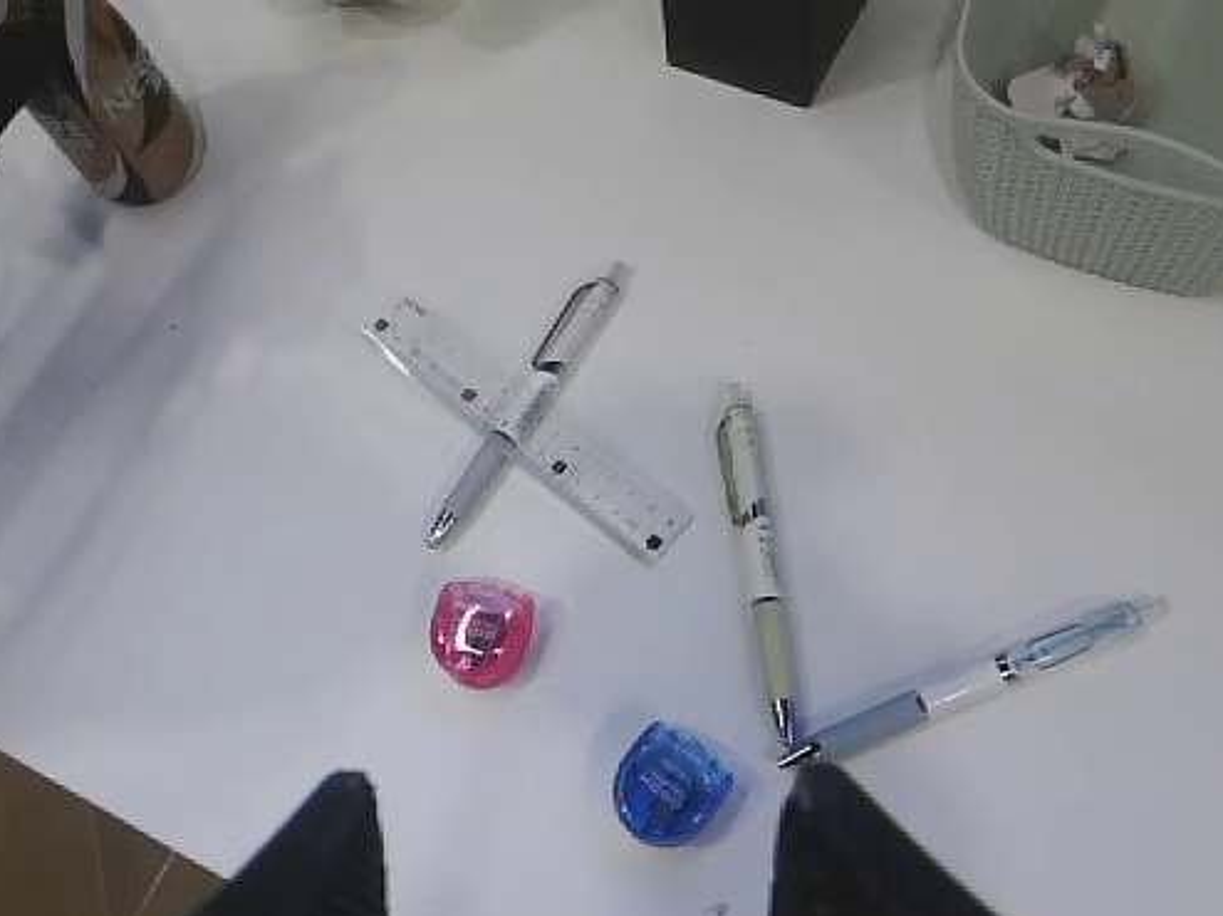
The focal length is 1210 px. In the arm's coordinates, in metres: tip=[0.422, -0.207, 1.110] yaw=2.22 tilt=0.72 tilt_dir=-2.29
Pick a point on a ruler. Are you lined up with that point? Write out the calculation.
Ruler: pixel (575, 469)
Spot straight below the gripper: (712, 867)
Gap right in the picture ≈ -0.049 m
Gap up in the picture ≈ 0.158 m
Picture right, in the arm's axes = (cos(yaw), sin(yaw)) = (cos(2.22), sin(2.22)) = (-0.605, 0.797)
Picture up, in the arm's axes = (-sin(yaw), cos(yaw)) = (-0.797, -0.605)
Move = gap right * picture right + gap up * picture up = -0.049 * (-0.605, 0.797) + 0.158 * (-0.797, -0.605) = (-0.096, -0.135) m
New position = tip + move = (0.422, -0.207) + (-0.096, -0.135) = (0.326, -0.342) m
Distance to move = sqrt((-0.096)^2 + (-0.135)^2) = 0.166 m
Lined up (within 0.02 m)? 0.166 >= 0.02, so no
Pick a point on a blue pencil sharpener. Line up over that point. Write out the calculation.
Blue pencil sharpener: pixel (669, 790)
Spot straight below the gripper: (712, 867)
Gap right in the picture ≈ -0.013 m
Gap up in the picture ≈ 0.025 m
Picture right, in the arm's axes = (cos(yaw), sin(yaw)) = (cos(2.22), sin(2.22)) = (-0.605, 0.797)
Picture up, in the arm's axes = (-sin(yaw), cos(yaw)) = (-0.797, -0.605)
Move = gap right * picture right + gap up * picture up = -0.013 * (-0.605, 0.797) + 0.025 * (-0.797, -0.605) = (-0.012, -0.025) m
New position = tip + move = (0.422, -0.207) + (-0.012, -0.025) = (0.410, -0.232) m
Distance to move = sqrt((-0.012)^2 + (-0.025)^2) = 0.028 m
Lined up before the move (within 0.02 m)? 0.028 >= 0.02, so no
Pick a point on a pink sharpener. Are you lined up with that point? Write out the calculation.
Pink sharpener: pixel (484, 625)
Spot straight below the gripper: (712, 867)
Gap right in the picture ≈ -0.083 m
Gap up in the picture ≈ 0.089 m
Picture right, in the arm's axes = (cos(yaw), sin(yaw)) = (cos(2.22), sin(2.22)) = (-0.605, 0.797)
Picture up, in the arm's axes = (-sin(yaw), cos(yaw)) = (-0.797, -0.605)
Move = gap right * picture right + gap up * picture up = -0.083 * (-0.605, 0.797) + 0.089 * (-0.797, -0.605) = (-0.021, -0.120) m
New position = tip + move = (0.422, -0.207) + (-0.021, -0.120) = (0.401, -0.327) m
Distance to move = sqrt((-0.021)^2 + (-0.120)^2) = 0.122 m
Lined up (within 0.02 m)? 0.122 >= 0.02, so no
